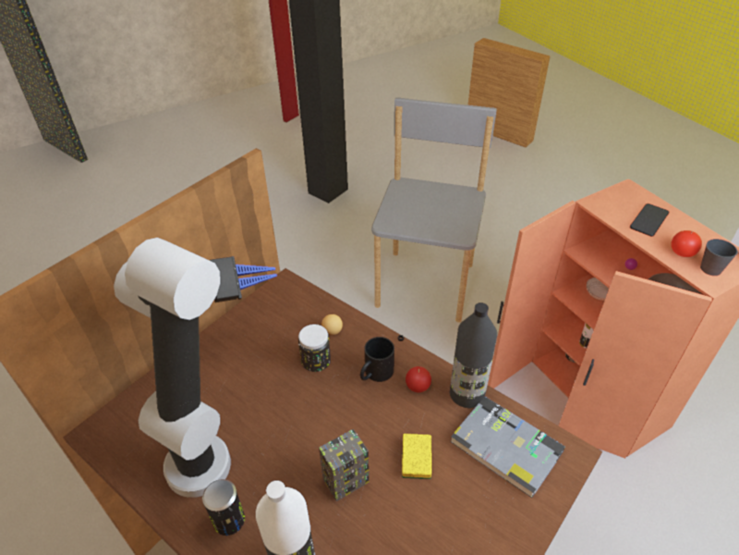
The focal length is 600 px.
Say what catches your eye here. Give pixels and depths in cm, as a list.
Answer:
- book (508, 446): 136.0 cm
- ball (332, 324): 160.1 cm
- jar (314, 348): 148.1 cm
- can (224, 507): 116.2 cm

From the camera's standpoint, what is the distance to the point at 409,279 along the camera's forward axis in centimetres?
291.8

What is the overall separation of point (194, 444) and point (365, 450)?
13.58 inches

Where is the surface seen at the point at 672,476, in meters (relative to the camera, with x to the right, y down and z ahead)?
(1.094, 0.720, 2.154)

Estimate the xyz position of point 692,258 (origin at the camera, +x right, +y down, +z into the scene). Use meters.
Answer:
(0.952, -0.056, 1.756)

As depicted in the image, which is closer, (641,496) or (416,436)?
(416,436)

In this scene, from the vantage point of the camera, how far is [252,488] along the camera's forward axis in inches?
51.84

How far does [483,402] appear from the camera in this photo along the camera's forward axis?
56.95 inches

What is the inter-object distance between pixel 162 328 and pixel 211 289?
111 mm

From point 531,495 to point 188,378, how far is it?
0.77 meters

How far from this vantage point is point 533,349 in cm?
246.9

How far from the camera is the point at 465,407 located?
1.46 m

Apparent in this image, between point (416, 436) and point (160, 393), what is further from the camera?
point (416, 436)

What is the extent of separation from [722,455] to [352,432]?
1683 mm

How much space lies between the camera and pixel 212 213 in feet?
5.08

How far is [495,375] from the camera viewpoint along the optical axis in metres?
2.37

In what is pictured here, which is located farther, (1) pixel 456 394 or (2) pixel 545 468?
(1) pixel 456 394

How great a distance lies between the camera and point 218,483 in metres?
1.20
